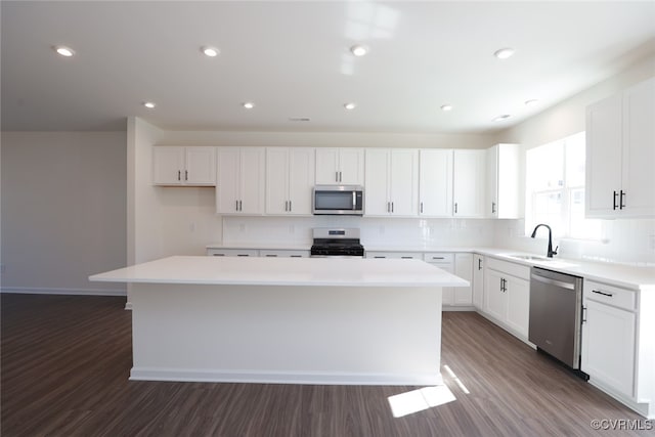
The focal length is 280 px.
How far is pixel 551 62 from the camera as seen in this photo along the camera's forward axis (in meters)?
2.42

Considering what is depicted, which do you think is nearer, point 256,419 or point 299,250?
point 256,419

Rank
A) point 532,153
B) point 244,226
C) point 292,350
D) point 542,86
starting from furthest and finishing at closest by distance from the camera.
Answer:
point 244,226 > point 532,153 > point 542,86 > point 292,350

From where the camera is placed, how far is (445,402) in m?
2.06

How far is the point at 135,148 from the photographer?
4051 mm

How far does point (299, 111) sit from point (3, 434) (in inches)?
146

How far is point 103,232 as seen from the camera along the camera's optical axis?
481 centimetres

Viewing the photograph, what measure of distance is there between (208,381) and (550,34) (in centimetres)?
370

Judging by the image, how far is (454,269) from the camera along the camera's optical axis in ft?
13.4

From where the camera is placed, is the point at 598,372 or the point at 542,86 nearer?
the point at 598,372

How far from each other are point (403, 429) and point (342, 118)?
3.47m

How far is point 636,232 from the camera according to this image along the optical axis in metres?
2.48

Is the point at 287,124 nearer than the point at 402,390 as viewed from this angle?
No

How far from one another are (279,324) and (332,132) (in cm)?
327

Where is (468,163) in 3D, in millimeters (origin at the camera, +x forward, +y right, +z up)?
(4352, 2162, 849)

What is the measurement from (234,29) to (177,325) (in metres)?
2.34

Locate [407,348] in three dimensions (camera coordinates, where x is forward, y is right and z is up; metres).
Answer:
(2.30, 0.65, -1.06)

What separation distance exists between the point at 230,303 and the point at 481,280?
3338 millimetres

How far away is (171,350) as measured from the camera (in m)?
2.33

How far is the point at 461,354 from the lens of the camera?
9.24ft

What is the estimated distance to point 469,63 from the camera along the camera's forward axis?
8.07ft

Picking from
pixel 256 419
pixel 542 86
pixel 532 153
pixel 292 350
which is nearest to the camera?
pixel 256 419

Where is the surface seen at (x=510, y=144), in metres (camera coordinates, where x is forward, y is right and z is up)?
(4.02, 2.59, 1.05)
